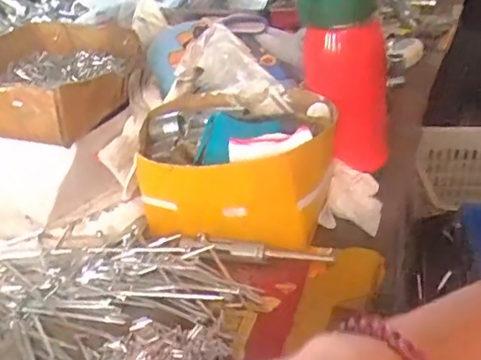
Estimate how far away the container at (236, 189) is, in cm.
50.0
